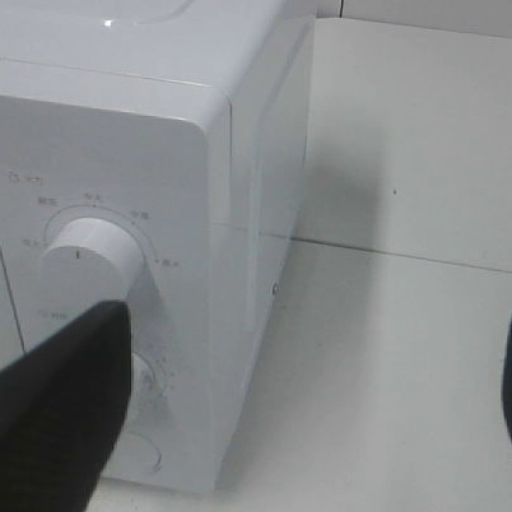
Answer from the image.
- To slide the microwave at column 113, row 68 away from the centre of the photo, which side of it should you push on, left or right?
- Right.
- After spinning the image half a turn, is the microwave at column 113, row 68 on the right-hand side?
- Yes.
